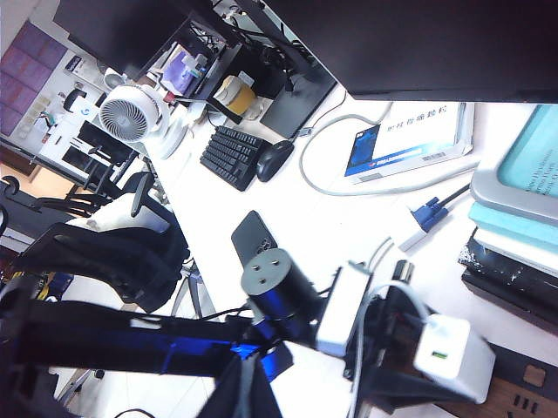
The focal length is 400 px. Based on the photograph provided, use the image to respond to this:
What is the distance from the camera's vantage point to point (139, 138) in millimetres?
1597

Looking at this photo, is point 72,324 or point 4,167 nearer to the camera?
point 72,324

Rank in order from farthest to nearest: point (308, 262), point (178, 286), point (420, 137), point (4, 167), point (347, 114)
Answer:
1. point (4, 167)
2. point (178, 286)
3. point (347, 114)
4. point (308, 262)
5. point (420, 137)

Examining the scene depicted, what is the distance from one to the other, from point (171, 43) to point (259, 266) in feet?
3.824

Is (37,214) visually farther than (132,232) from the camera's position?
Yes

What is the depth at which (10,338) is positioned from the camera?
325mm

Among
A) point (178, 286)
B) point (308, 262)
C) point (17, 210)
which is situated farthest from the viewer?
point (17, 210)

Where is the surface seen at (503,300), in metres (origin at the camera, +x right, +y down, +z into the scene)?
(0.214, 0.091, 0.390)

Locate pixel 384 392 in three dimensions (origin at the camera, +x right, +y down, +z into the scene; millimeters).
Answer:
(86, 157, 339)

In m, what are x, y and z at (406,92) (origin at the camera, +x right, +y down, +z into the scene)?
(0.108, -0.102, 0.352)

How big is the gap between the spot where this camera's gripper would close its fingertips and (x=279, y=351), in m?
0.343

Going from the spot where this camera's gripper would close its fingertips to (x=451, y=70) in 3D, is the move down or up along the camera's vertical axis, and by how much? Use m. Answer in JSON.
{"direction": "up", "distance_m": 0.135}

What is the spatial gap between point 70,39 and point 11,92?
5.050m

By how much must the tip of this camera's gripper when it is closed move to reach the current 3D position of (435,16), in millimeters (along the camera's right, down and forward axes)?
(100, -153, 145)

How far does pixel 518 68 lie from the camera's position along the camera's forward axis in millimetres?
239

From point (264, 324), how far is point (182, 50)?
1208 mm

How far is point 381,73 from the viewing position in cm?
34.7

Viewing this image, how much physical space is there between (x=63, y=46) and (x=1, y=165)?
182.5cm

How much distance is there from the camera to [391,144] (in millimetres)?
602

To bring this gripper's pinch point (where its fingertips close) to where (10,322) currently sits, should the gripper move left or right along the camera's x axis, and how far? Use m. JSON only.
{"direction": "left", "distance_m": 0.218}

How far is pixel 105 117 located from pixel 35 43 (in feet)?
16.581

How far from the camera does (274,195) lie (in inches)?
32.85

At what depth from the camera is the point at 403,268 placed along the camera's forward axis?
400 millimetres

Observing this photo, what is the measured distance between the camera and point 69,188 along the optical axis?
5622 mm

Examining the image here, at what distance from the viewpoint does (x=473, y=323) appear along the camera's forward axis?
1.321 ft

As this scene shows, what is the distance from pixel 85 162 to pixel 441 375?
5.970 m

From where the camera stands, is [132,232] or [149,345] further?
[132,232]
